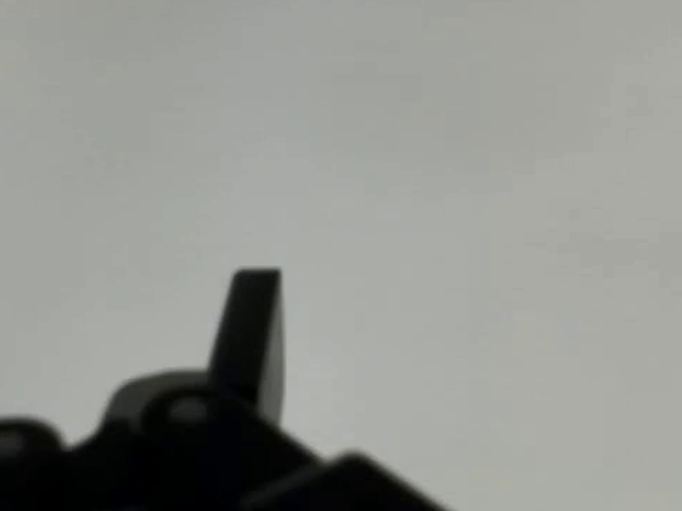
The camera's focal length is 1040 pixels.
- 3D distance between pixel <47, 319> and pixel <247, 184> (inches): 3.8
- camera depth of pixel <191, 131> (inches): 16.3
- distance from camera to pixel <247, 184> (inches): 16.5
- distance from pixel <485, 119> to pixel <191, 131> (inches): 4.7
- pixel <316, 270> observed depth (inches): 16.6
- lens-to-pixel <47, 319> distance (inches): 16.3
- pixel <665, 208> camera depth (inches): 17.1
- depth to pixel <490, 244> (inches): 16.9
